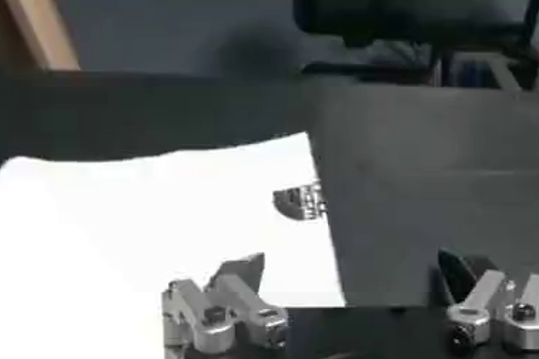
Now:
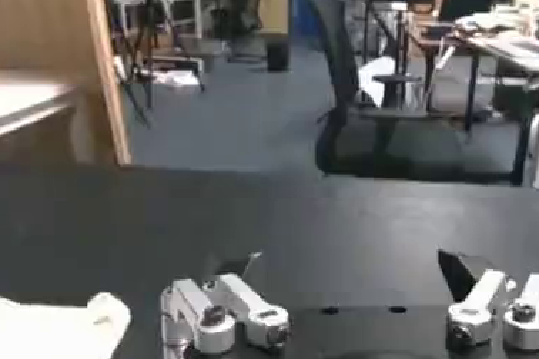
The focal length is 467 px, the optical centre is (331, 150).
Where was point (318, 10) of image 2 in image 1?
out of view
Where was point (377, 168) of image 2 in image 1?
[370, 27]
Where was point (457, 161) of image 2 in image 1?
[465, 17]
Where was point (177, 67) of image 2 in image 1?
out of view
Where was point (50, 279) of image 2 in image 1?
out of view
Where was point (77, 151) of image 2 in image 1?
out of view
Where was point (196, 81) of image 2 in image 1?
out of view
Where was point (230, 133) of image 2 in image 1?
out of view
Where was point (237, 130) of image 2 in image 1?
out of view
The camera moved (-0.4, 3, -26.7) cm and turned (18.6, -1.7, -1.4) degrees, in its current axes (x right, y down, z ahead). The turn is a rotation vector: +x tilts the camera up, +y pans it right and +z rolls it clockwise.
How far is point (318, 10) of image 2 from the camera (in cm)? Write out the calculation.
In image 1: out of view, so can't triangulate
Depth by eye ≈ 159.5 cm
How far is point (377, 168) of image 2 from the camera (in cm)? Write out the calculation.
In image 1: (370, 27)
Lens distortion: small
Without the rotation = (370, 27) rotated by (-18.6, 1.7, 1.4) degrees = (384, 182)
Disparity in y = 182 - 168 = 14 px
Pixels from centre = 182 - 150 = 32 px
Depth = (focal length * move down - pixels from centre * move ahead) / disparity = (467 * 3 - 32 * (-26.7)) / 14 = (1401 - (-854.4)) / 14 = 2255.4 / 14 = 161.1 cm
